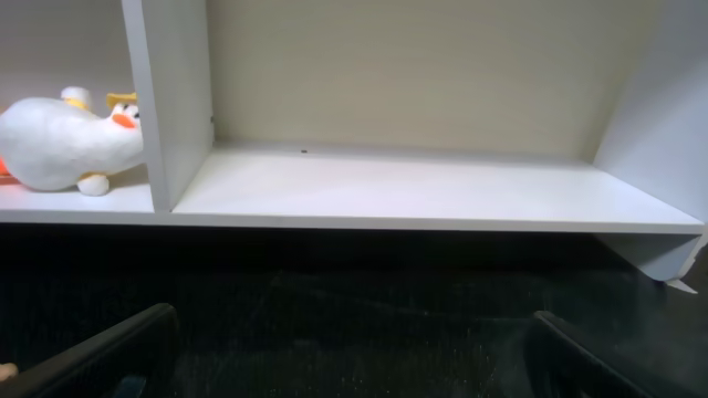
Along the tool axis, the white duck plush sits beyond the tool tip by 19.5 centimeters.
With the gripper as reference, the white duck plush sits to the left.
